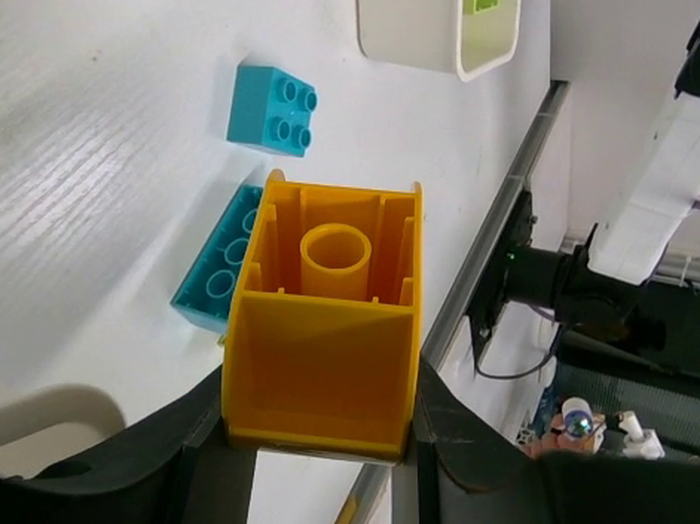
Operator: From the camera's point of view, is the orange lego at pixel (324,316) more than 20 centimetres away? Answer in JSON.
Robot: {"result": false}
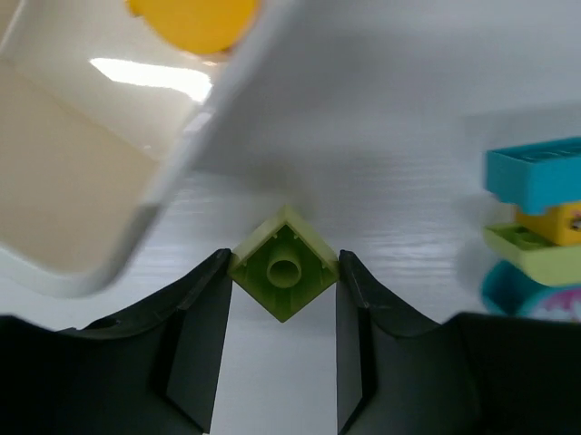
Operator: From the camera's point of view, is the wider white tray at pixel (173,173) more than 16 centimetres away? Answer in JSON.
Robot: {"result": false}
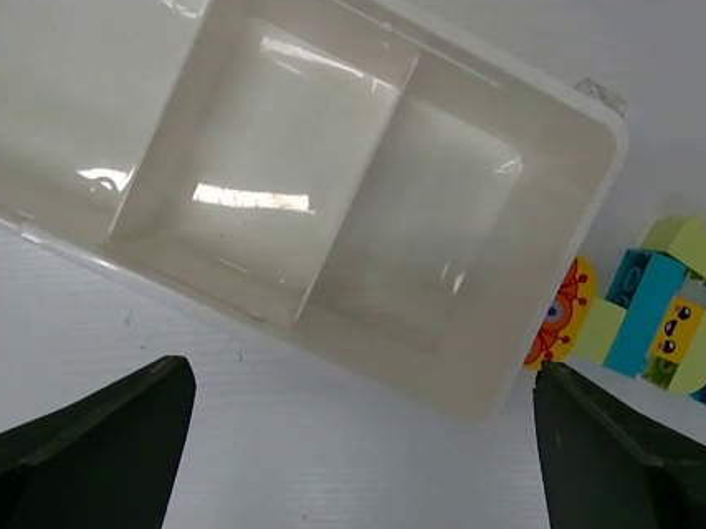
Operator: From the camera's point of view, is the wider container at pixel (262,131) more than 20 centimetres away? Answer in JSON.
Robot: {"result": true}
